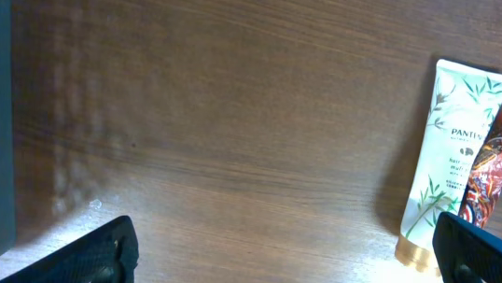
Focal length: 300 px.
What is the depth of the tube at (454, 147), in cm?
30.3
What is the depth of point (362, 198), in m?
0.342
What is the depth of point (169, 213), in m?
0.345
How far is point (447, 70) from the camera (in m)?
0.304
